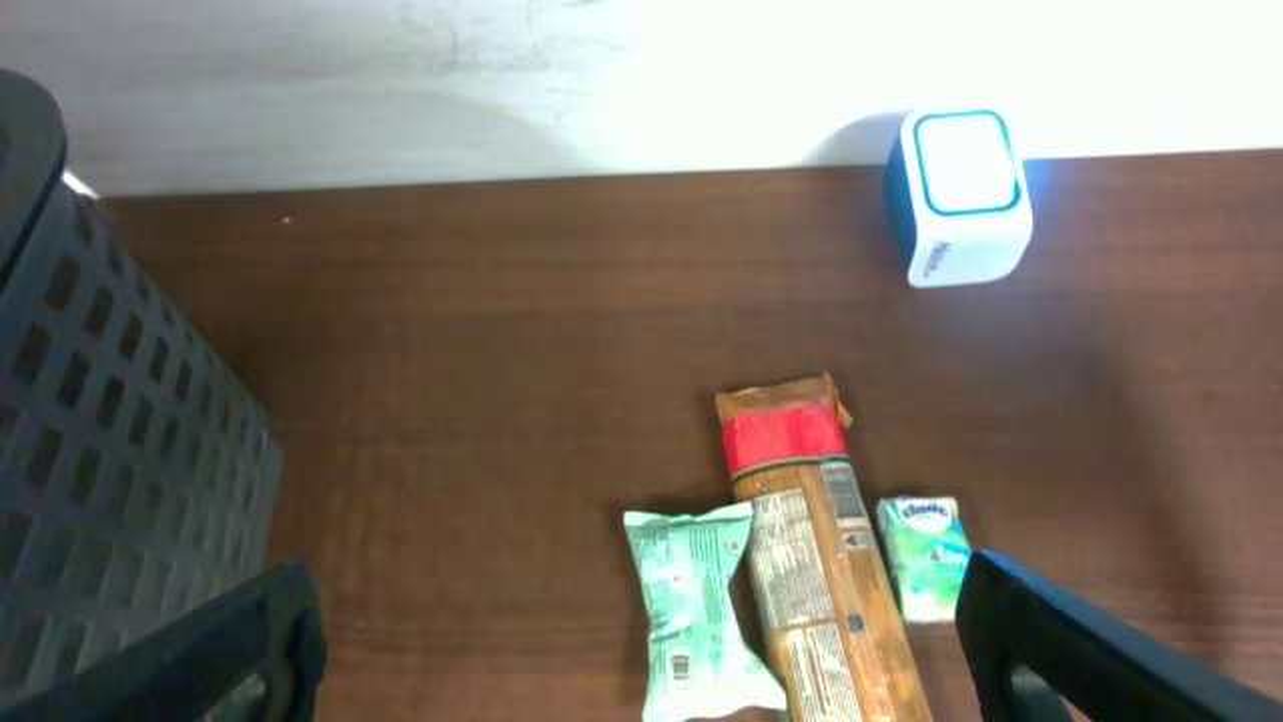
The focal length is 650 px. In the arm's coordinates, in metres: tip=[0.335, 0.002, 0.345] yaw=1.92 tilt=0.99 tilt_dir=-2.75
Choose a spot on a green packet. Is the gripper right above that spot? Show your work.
Green packet: at (919, 522)
Where the gripper would land: (673, 706)
Offset right in the image ≈ 0.161 m
Offset up in the image ≈ 0.106 m
Image right, in the arm's axes = (cos(yaw), sin(yaw)) = (cos(1.92), sin(1.92)) = (-0.342, 0.940)
Image up, in the arm's axes = (-sin(yaw), cos(yaw)) = (-0.940, -0.342)
Move = offset right × image right + offset up × image up = 0.161 × (-0.342, 0.940) + 0.106 × (-0.940, -0.342) = (-0.155, 0.115) m
Goal = tip + move = (0.335, 0.002) + (-0.155, 0.115) = (0.180, 0.117) m
Length of the move = √((-0.155)² + 0.115²) = 0.193 m
Lined up (within 0.02 m)? 0.193 ≥ 0.02, so no
